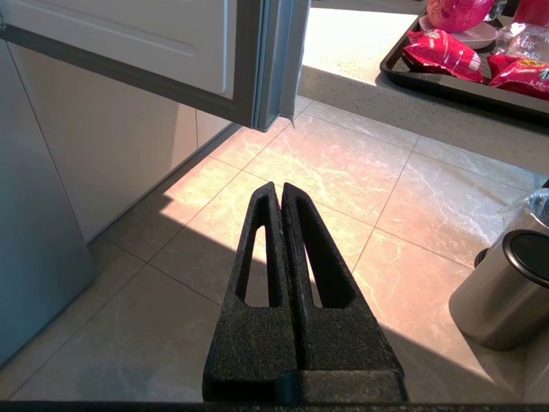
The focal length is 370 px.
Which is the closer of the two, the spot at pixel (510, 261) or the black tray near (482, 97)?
The black tray near (482, 97) is closer to the camera.
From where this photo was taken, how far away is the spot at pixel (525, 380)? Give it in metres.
It's about 1.091 m away.
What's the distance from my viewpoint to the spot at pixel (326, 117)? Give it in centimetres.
Looks like 197.8 cm.
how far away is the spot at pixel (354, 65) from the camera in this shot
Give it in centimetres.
45.8 cm from the camera.
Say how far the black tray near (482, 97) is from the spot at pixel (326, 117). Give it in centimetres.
Estimated: 164.5 cm.
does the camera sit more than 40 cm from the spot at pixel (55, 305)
Yes.
